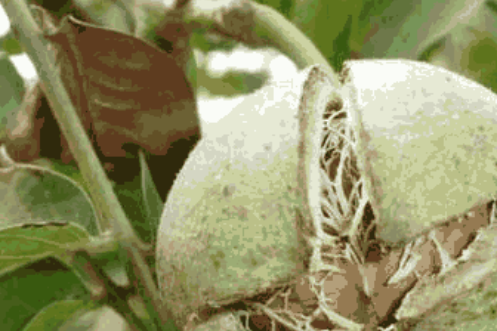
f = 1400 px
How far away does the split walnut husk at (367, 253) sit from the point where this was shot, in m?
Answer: The depth is 0.165 meters.
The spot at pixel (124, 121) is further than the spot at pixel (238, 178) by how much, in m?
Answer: About 0.036 meters.
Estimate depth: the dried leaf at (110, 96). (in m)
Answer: Looks like 0.200 meters.
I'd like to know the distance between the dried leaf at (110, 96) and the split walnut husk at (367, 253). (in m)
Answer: I get 0.055 meters.
